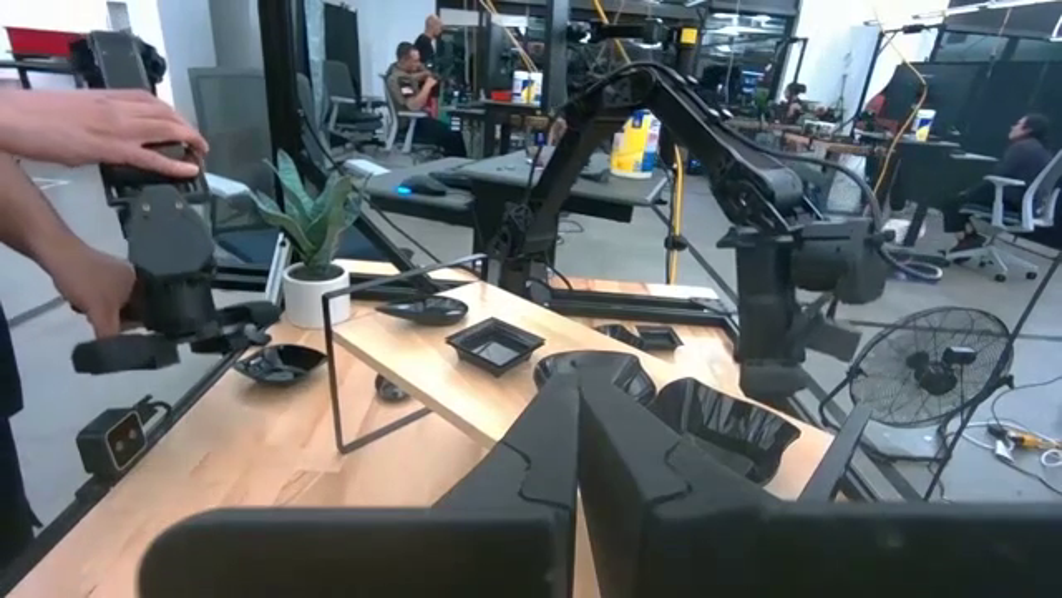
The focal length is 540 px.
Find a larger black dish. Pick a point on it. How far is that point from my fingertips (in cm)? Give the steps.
Where the fingertips would meet: pixel (578, 395), depth: about 10.9 cm
Larger black dish: pixel (742, 434), depth: about 36.2 cm
Forward = object depth - fingertip depth = 36.2 - 10.9 = 25.3 cm
Right of the fingertips: about 13.6 cm
Down from the fingertips: about 7.0 cm
Total distance = sqrt(forward^2 + right^2 + down^2) = sqrt(25.3^2 + 13.6^2 + 7.0^2) = 29.6 cm
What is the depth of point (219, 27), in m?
4.434
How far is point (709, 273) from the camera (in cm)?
352.2
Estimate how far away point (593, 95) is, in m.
0.665
